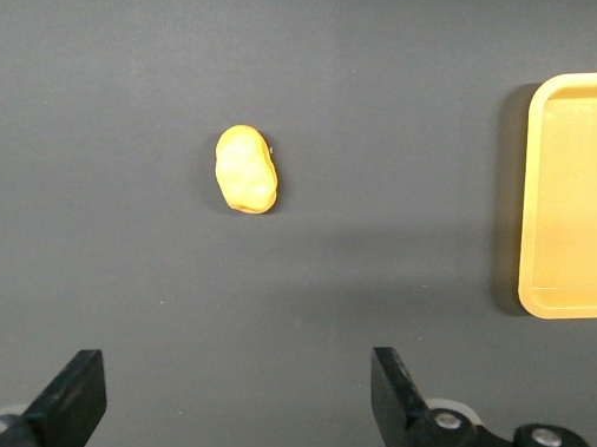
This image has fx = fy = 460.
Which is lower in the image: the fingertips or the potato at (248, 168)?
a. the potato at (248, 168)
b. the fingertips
b

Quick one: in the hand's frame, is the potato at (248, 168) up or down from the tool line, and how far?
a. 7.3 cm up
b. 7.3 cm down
a

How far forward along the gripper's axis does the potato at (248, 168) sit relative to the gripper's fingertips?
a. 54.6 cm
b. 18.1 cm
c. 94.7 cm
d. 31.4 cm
d

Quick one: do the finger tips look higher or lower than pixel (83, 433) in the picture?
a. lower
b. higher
b

